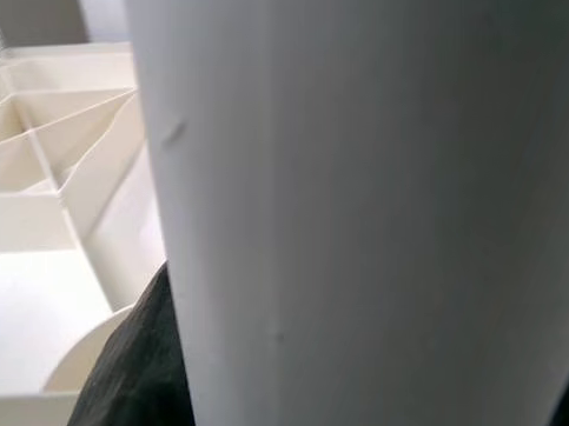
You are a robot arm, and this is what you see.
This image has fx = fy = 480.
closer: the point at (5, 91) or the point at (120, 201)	the point at (120, 201)
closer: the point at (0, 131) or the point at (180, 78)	the point at (180, 78)
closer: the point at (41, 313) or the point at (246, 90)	the point at (246, 90)
